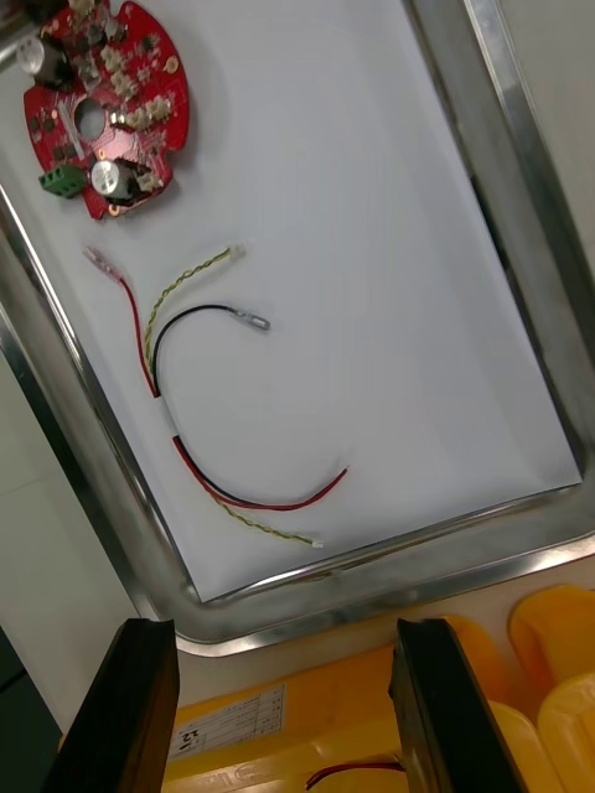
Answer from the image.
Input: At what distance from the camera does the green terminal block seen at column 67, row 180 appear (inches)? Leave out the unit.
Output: 9.1
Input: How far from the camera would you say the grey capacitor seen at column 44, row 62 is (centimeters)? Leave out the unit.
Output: 21.4
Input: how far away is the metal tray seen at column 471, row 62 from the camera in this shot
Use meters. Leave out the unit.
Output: 0.190
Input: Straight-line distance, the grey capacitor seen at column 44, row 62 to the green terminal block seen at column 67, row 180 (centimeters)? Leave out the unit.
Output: 4.8
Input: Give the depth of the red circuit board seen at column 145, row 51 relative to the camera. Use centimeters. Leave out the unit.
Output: 21.4
